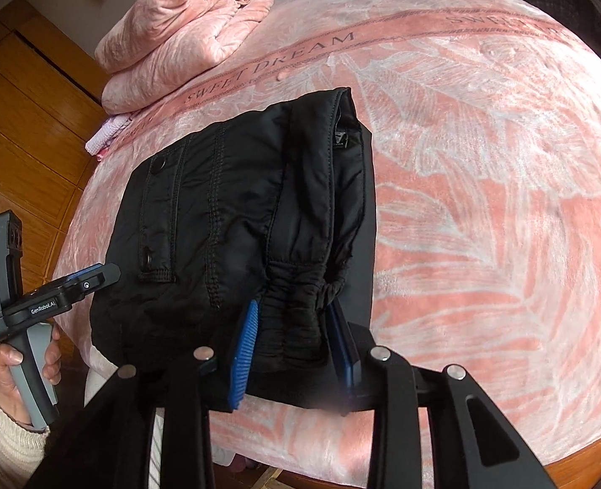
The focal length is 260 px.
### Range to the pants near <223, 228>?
Looks like 14.7 centimeters.

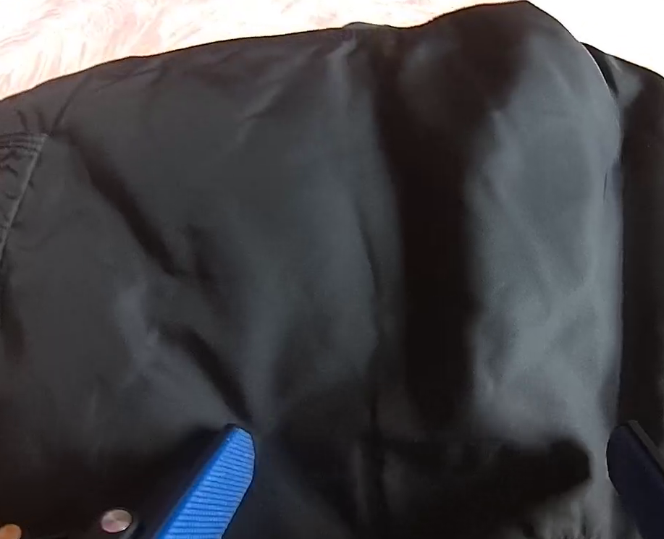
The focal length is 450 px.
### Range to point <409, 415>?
Looks like 10.9 centimeters.

